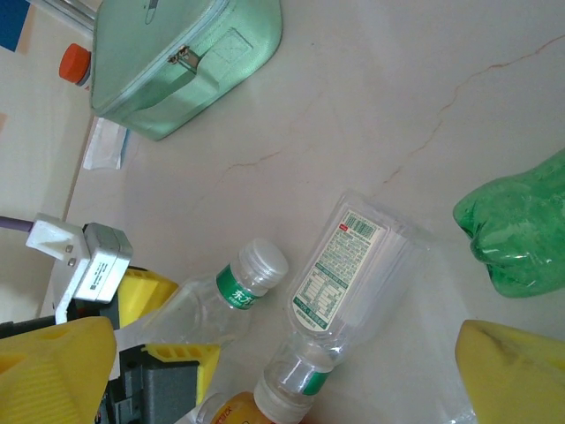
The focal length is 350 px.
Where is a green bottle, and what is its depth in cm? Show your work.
Pixel: (510, 218)
Endpoints: (506, 177), (556, 289)
Span in pixels = √((556 − 506)² + (289 − 177)²) = 123 px
Real span ≈ 5.8 cm
Depth = focal length × real span ÷ span in pixels = 350 × 5.8 ÷ 123 = 16.5 cm
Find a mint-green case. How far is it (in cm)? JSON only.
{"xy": [168, 56], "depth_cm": 34.8}
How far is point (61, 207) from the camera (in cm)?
67.1
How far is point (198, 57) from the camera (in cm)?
35.3
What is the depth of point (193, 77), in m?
0.370
